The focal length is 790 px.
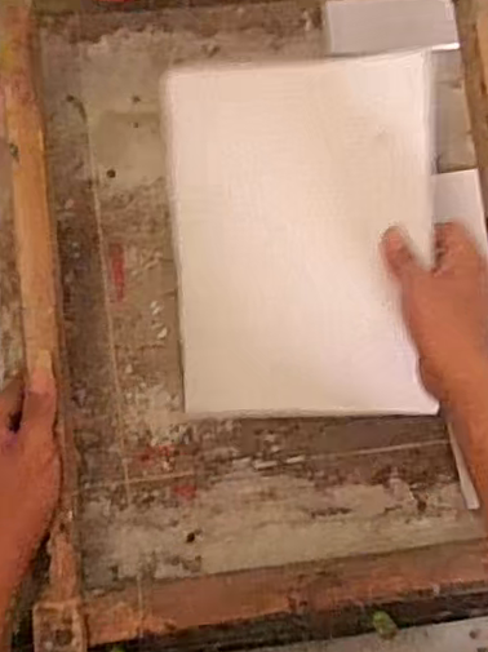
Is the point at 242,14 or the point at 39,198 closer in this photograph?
the point at 39,198

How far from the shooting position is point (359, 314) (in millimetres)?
621

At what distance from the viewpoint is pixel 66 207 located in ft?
2.130

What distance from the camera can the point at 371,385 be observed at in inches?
24.48

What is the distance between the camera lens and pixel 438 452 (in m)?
0.643

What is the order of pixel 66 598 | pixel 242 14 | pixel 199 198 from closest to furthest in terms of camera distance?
pixel 66 598 → pixel 199 198 → pixel 242 14

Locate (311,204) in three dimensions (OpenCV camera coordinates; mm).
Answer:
(54, -96, 616)

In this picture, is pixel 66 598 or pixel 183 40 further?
pixel 183 40

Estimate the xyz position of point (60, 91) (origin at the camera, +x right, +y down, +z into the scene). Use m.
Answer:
(-0.156, -0.200, 0.657)

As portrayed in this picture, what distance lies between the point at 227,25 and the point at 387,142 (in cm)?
19.7

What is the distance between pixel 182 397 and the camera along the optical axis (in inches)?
25.01

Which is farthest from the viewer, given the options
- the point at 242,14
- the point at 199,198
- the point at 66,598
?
the point at 242,14

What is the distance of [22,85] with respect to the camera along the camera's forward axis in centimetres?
56.9

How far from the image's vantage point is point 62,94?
2.157 feet

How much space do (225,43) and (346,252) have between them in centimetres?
22.3

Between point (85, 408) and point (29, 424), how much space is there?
8.9cm

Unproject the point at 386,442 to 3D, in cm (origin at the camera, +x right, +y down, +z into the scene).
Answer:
(11.6, 9.3, 64.3)

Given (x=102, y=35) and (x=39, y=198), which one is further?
(x=102, y=35)

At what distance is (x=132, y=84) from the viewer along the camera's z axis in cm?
66.7

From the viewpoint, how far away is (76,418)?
63.1 cm

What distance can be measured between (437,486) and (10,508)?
0.329 m

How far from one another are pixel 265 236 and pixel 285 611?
0.278 m

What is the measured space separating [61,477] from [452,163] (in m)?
0.413
